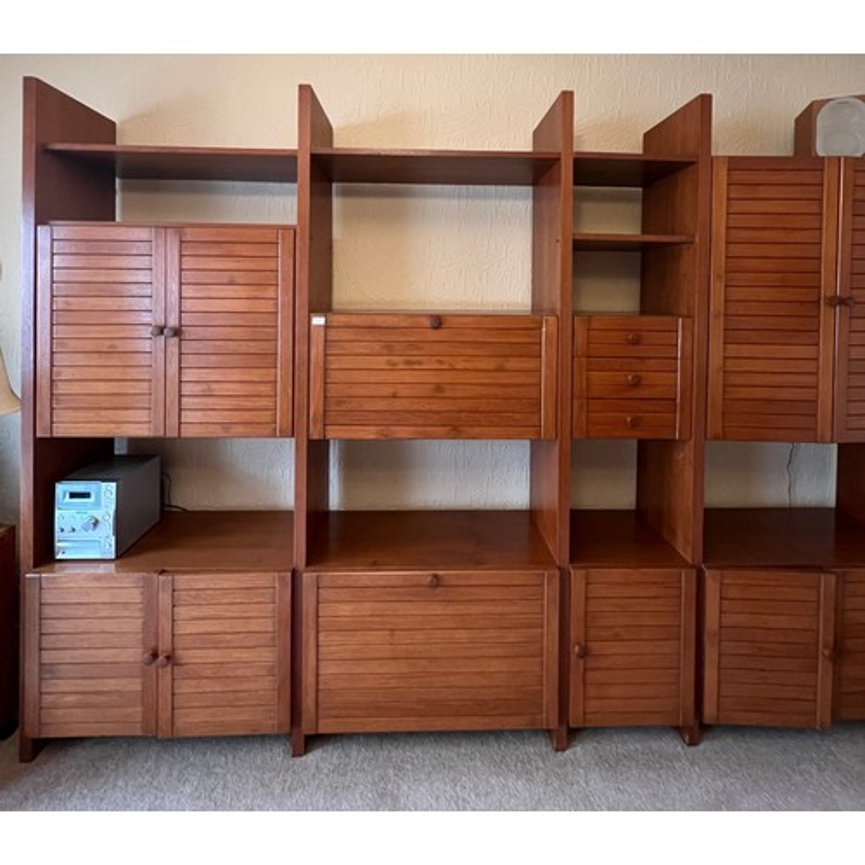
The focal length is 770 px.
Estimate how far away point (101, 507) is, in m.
2.188
